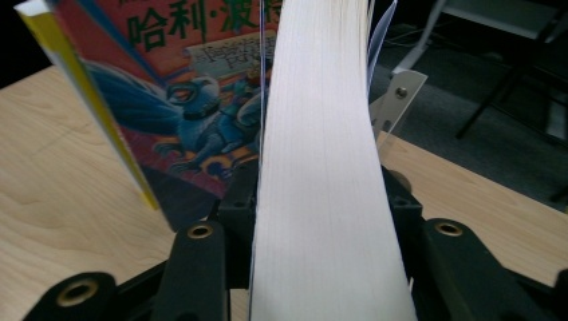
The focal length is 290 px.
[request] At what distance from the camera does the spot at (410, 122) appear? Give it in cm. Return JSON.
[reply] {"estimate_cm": 139.6}
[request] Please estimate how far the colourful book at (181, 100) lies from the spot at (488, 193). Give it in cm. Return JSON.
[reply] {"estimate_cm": 37.7}
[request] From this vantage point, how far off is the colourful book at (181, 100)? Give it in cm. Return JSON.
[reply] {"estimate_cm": 22.1}
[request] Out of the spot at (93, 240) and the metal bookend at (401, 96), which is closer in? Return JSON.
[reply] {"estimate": "metal bookend at (401, 96)"}
